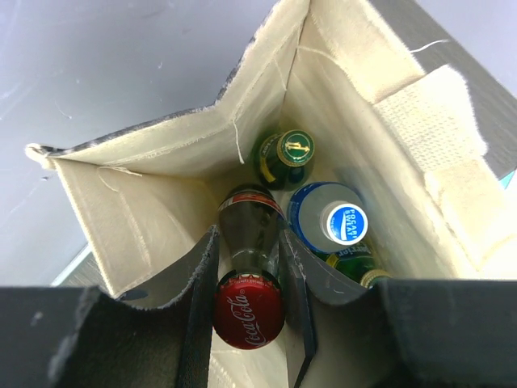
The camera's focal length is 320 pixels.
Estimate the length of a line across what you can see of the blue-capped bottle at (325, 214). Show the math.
Physical span ≈ 6.0 cm
Edges: (312, 184), (341, 249)
Span in the image = √((341 − 312)² + (249 − 184)²) = 71 px
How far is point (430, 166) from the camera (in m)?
0.138
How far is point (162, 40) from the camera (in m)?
0.238
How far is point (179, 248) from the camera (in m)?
0.178
